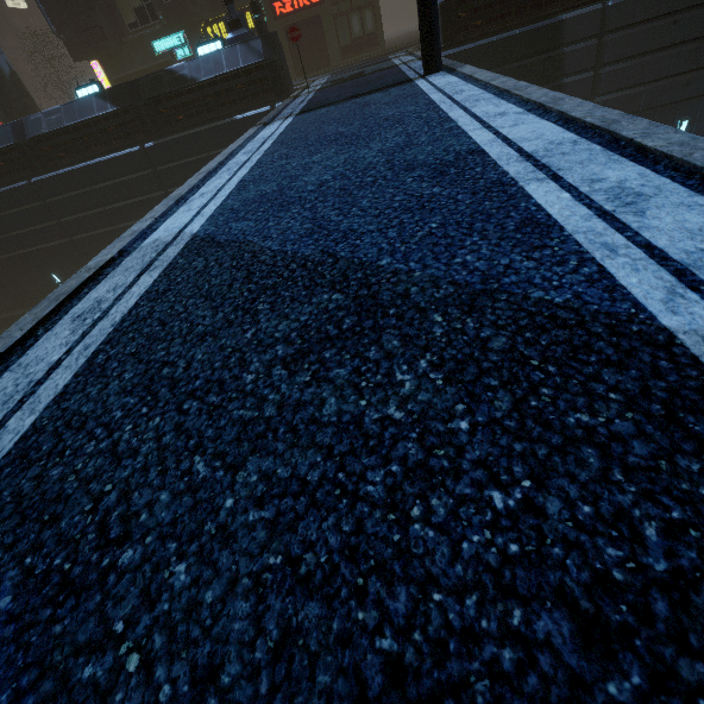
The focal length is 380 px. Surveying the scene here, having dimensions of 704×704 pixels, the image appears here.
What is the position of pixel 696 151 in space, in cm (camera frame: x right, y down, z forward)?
(205, -120, 234)

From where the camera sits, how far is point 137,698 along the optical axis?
34.5 inches

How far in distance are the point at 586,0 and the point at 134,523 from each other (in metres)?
19.9

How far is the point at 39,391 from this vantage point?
2056 millimetres

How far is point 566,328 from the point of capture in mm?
1487

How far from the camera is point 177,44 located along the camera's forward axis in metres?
22.7

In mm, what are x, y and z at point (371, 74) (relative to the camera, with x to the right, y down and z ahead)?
(621, -9053, 12487)

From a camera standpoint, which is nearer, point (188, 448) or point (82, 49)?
point (188, 448)

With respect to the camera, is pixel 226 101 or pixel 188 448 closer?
pixel 188 448

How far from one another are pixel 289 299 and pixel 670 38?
19.3 m

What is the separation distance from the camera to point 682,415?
1113 millimetres

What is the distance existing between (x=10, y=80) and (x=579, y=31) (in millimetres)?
25178

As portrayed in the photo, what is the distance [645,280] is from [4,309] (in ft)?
97.9

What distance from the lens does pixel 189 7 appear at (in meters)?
20.6

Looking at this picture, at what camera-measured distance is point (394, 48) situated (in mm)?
21812

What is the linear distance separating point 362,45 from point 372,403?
28527 mm

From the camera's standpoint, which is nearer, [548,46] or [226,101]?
[548,46]

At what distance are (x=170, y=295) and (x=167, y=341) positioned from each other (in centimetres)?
64

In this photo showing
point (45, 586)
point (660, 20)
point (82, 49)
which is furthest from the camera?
point (82, 49)

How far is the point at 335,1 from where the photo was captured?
71.2ft

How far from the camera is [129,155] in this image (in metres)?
16.3

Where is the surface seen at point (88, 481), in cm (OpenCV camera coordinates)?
(-103, 50, 145)

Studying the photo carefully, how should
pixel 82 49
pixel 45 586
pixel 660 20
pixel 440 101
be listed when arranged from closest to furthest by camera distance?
1. pixel 45 586
2. pixel 440 101
3. pixel 660 20
4. pixel 82 49
